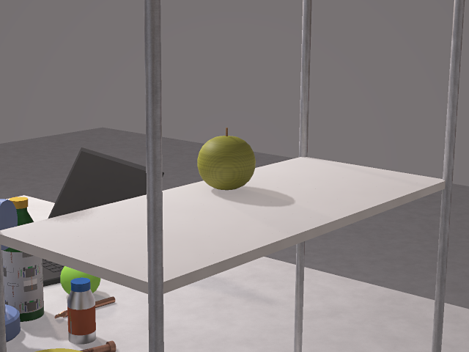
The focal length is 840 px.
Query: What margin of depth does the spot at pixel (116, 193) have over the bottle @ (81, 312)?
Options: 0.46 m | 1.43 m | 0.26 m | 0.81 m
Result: 0.46 m
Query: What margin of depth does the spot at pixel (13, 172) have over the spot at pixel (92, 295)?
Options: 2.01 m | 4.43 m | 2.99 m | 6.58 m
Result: 4.43 m
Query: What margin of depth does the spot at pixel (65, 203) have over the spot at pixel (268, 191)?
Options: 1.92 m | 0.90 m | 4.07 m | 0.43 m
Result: 0.90 m
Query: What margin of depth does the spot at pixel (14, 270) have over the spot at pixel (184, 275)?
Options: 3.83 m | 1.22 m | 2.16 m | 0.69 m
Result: 0.69 m
